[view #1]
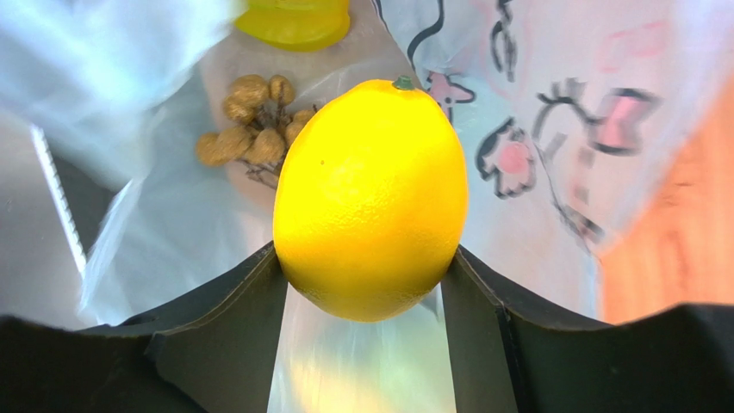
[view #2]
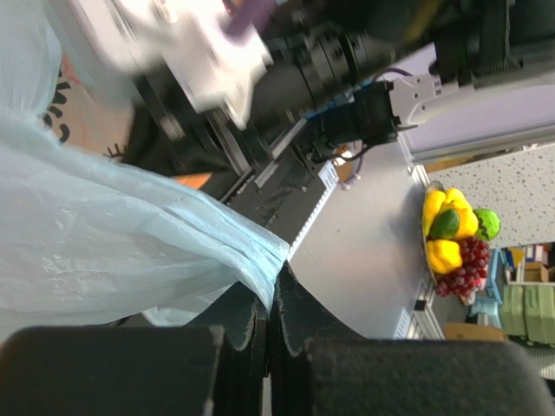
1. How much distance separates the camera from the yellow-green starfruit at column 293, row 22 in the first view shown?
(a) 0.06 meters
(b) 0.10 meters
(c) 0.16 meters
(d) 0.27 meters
d
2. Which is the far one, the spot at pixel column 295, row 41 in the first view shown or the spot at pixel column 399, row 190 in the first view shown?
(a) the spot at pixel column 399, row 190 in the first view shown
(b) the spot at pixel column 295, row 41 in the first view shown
b
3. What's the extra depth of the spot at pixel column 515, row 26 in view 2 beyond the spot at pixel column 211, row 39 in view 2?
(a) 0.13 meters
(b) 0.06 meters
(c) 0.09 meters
b
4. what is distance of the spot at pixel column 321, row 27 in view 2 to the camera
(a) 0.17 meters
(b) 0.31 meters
a
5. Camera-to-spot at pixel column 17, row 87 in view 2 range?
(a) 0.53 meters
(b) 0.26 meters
b
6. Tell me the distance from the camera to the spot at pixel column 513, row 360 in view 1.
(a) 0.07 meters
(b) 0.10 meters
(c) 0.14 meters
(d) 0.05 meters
a
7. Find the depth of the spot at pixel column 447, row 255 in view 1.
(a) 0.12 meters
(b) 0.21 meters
a
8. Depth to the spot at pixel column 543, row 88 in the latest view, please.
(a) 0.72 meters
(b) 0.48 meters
a
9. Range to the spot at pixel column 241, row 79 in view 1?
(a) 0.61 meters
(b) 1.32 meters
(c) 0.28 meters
c
